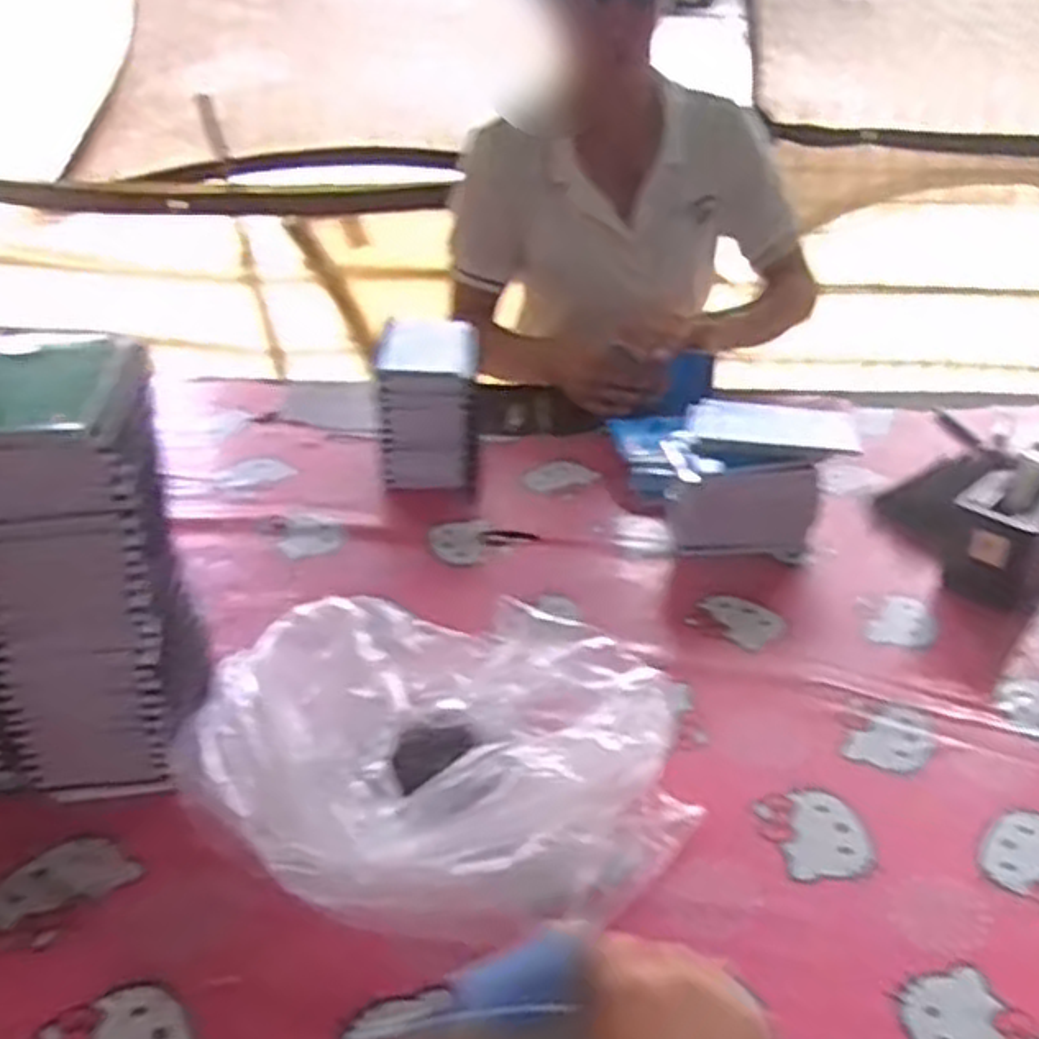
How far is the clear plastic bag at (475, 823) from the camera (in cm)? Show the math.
Opposite edges: (178, 784), (697, 807)
Physical size ≈ 34.5 cm
Size in pixels = sqrt((697 - 178)^2 + (807 - 784)^2) = 520 px
Focal length ≈ 1030 px
Depth = focal length * physical size / size in pixels = 1030 * 34.5 / 520 = 68.3 cm
